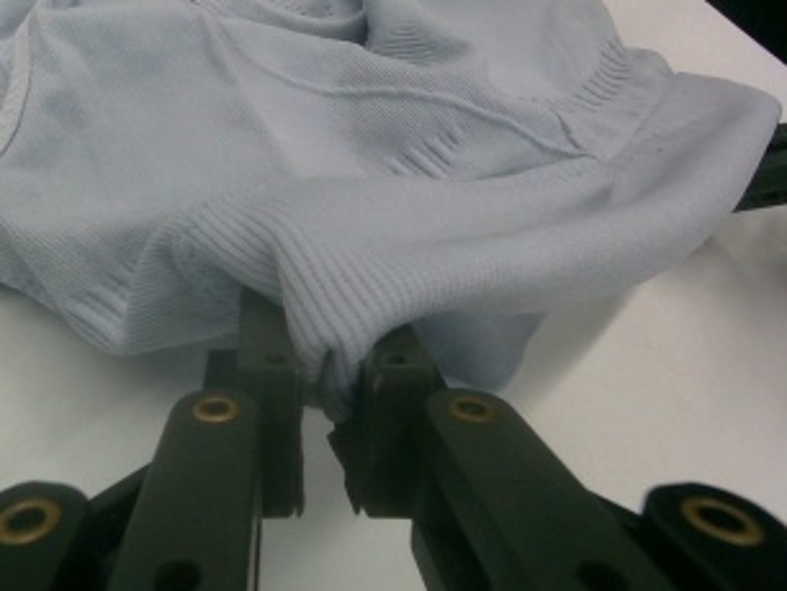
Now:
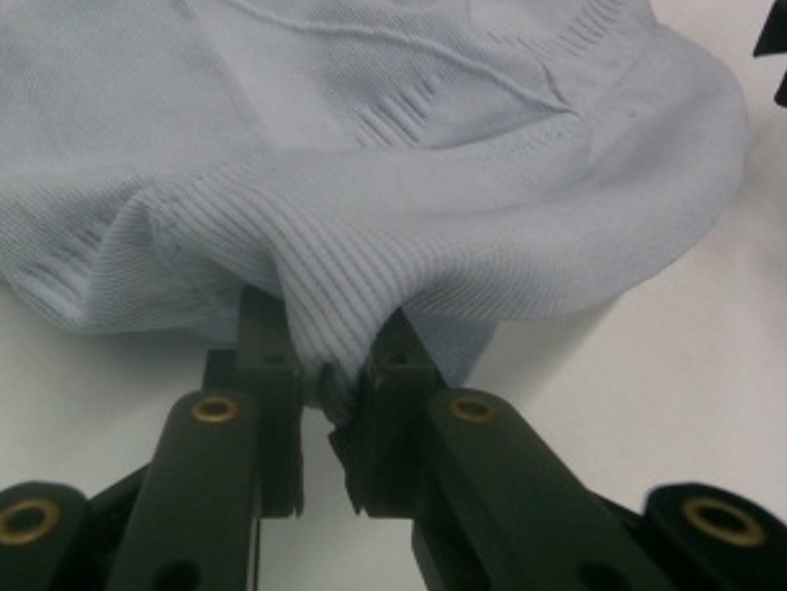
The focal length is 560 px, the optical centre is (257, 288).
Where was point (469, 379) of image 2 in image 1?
hidden
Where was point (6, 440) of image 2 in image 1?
[48, 460]
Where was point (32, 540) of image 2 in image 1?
on the gripper
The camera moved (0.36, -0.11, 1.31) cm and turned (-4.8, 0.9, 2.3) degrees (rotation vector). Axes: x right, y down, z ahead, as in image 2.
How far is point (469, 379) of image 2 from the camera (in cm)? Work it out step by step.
Match in image 1: hidden, so can't triangulate
Depth ≈ 17.3 cm
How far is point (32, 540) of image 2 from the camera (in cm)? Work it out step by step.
Match in image 1: it moves with the camera, so can't triangulate
Depth ≈ 5.4 cm
